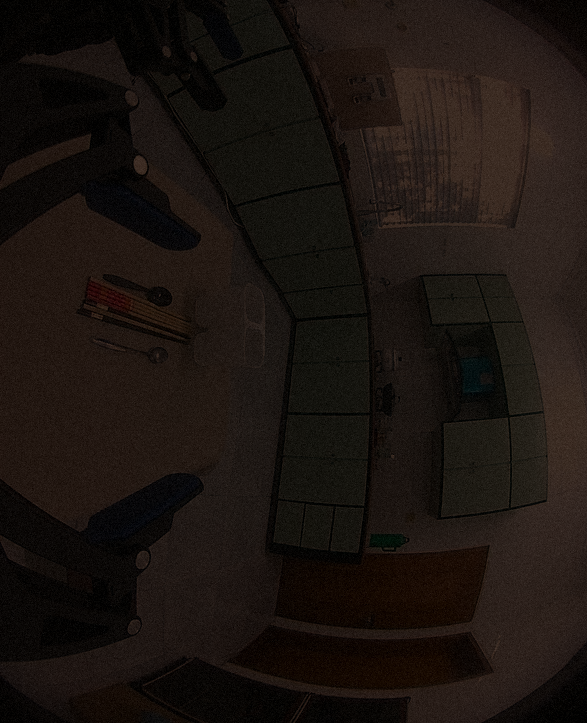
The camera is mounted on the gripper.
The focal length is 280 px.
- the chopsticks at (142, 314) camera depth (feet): 1.3
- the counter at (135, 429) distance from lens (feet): 1.2
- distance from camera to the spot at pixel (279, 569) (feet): 7.1
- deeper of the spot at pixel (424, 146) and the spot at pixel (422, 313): spot at pixel (422, 313)
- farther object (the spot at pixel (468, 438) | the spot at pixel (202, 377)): spot at pixel (468, 438)
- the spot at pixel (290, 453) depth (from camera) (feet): 7.2
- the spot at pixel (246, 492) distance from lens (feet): 5.6
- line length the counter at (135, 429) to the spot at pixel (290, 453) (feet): 6.4
